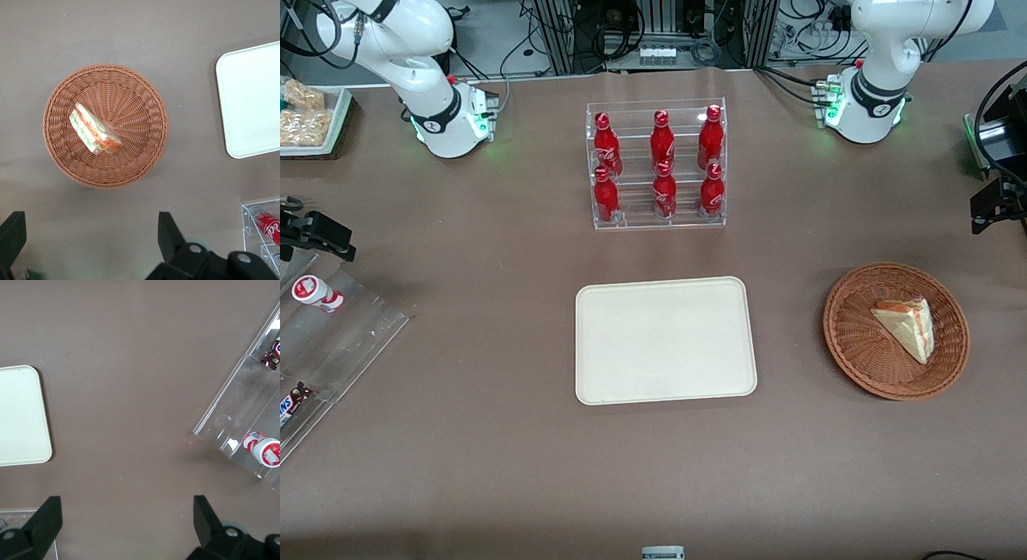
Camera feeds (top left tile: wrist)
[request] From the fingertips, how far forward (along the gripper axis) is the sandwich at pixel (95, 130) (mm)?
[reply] About 321 millimeters.
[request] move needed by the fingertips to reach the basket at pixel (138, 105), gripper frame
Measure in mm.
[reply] Right: 84 millimeters, then up: 77 millimeters, then forward: 411 millimeters.
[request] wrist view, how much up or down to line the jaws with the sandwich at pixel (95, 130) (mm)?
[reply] Up: 26 millimeters.
